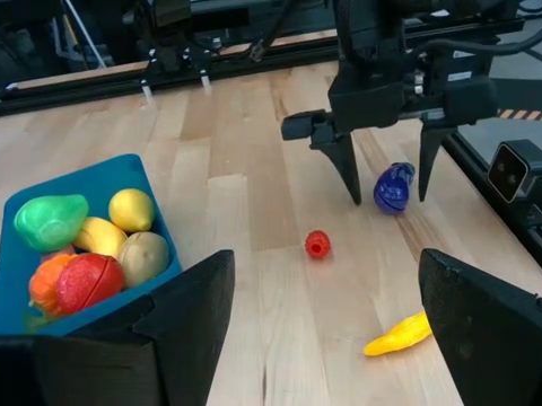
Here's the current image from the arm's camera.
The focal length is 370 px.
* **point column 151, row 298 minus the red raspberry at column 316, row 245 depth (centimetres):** -23.9
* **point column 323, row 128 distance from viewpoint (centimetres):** 33.7
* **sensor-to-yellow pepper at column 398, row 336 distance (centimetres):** 24.0
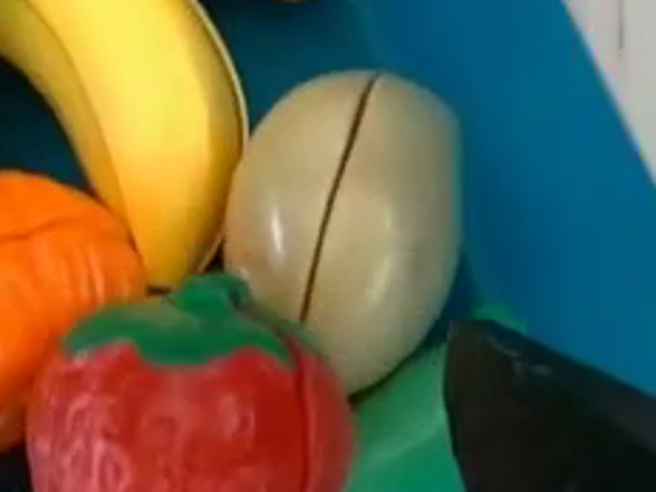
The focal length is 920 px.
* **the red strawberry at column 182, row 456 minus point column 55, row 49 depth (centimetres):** -4.5
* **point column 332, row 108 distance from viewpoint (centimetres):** 14.5
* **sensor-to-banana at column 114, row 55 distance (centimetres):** 15.3
